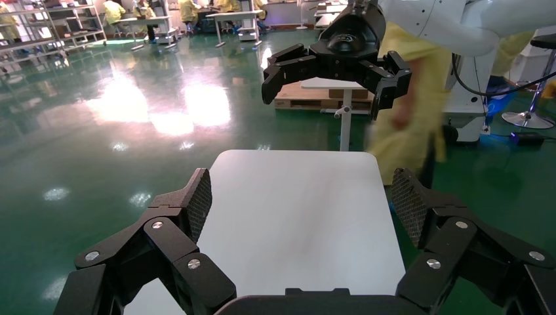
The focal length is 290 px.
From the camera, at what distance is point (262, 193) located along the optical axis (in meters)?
0.792

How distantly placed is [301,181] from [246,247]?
0.898ft

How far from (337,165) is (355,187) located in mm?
111

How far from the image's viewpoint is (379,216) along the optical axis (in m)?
0.737

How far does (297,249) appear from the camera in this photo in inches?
25.47

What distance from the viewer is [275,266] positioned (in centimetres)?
60.7

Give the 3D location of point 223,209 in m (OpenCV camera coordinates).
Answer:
(-0.143, 0.126, 0.737)

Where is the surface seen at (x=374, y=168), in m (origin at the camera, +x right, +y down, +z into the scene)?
(0.304, 0.023, 0.908)

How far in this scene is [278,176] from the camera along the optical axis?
2.807 ft

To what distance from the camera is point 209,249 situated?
2.083 feet

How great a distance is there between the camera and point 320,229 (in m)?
0.695

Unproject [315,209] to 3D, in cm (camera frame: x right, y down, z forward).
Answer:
(9.7, 12.8, 74.9)

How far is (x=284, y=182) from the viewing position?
83.3 centimetres

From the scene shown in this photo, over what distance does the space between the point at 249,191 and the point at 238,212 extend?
84 mm

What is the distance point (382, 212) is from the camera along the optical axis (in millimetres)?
748
